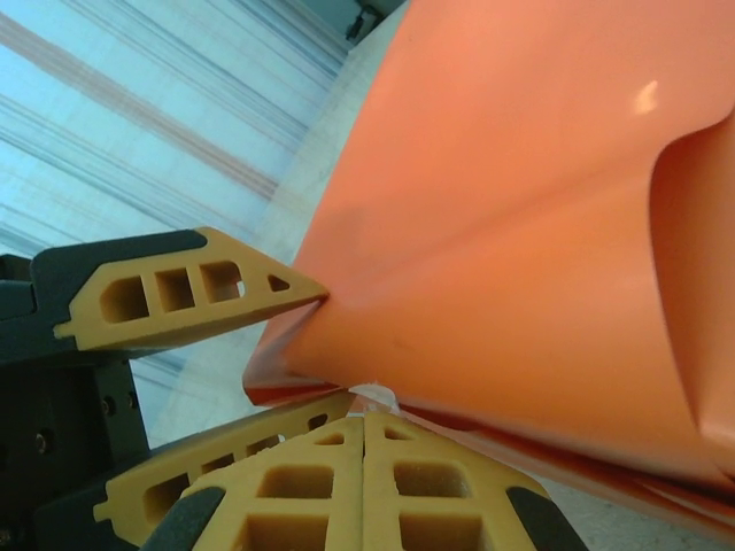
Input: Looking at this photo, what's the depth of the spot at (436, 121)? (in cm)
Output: 13.1
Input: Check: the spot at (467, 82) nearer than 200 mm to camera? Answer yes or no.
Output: Yes.
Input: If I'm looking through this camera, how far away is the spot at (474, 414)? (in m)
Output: 0.073
